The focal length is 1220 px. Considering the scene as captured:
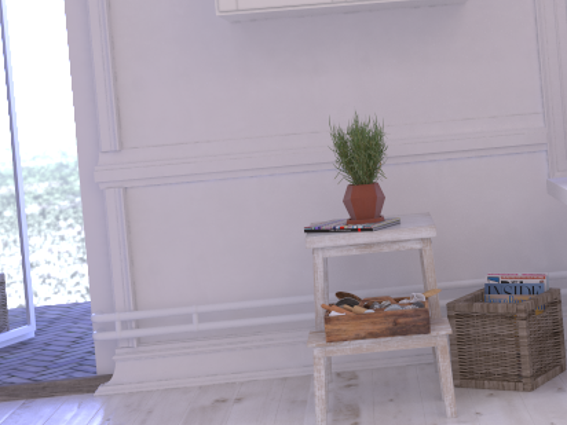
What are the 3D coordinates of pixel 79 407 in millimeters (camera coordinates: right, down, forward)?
(-659, 633, 4199)

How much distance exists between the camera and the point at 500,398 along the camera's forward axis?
12.1ft

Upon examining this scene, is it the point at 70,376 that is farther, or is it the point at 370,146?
the point at 70,376

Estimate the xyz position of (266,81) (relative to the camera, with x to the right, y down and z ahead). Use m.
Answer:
(-0.06, -0.46, 4.26)

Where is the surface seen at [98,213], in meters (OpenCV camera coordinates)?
(-0.64, 0.00, 4.39)

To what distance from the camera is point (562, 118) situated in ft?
13.8

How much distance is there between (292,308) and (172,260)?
45cm

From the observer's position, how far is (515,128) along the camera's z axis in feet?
13.8

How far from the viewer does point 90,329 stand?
5633 mm

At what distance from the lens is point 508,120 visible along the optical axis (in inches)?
166

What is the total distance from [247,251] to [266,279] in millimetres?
121

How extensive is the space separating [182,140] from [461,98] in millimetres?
982

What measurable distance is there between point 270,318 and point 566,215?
1.09 m

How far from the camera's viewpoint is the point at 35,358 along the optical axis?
511 cm

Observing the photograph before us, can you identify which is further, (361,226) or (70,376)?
(70,376)

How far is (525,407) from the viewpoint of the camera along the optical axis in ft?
11.7

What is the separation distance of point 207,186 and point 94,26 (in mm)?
670

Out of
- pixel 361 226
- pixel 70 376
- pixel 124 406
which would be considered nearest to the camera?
pixel 361 226

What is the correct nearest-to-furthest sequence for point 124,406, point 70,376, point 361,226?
point 361,226 < point 124,406 < point 70,376

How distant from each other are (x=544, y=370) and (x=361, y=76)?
119cm

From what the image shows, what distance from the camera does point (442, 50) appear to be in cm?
421

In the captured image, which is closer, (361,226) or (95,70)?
(361,226)

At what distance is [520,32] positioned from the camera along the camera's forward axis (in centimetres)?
418
